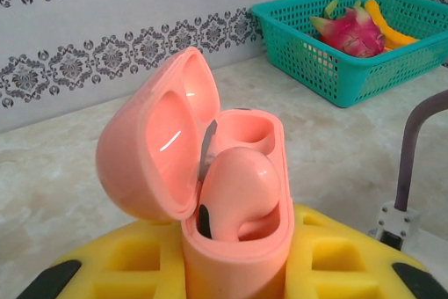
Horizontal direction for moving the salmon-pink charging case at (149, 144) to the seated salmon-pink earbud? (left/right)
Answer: right
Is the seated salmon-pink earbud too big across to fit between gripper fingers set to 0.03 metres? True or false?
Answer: false
